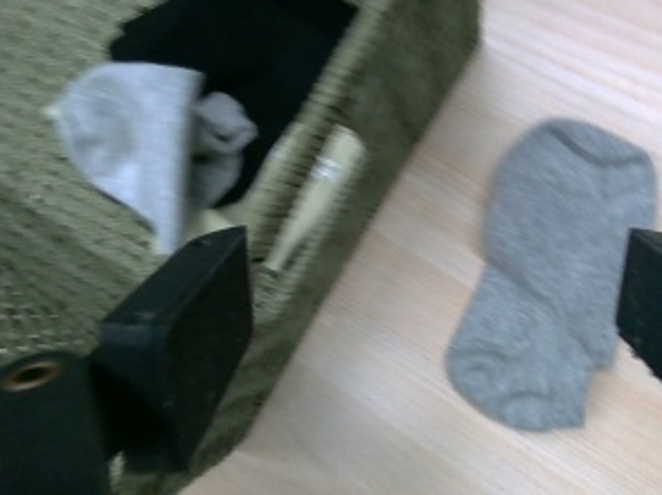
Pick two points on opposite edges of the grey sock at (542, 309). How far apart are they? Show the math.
Actual size ≈ 14.9 cm
Edge pixels: (510, 423), (595, 129)
Apparent size = √((595 − 510)² + (423 − 129)²) = 306 px
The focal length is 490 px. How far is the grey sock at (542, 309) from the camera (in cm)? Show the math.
Distance = focal length × actual size ÷ apparent size = 490 × 14.9 ÷ 306 = 23.9 cm
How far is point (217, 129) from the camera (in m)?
0.22
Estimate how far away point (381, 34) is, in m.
0.14
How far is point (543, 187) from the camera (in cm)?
23.8
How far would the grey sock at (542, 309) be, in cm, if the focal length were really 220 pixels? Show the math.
Distance = focal length × actual size ÷ apparent size = 220 × 14.9 ÷ 306 = 10.7 cm
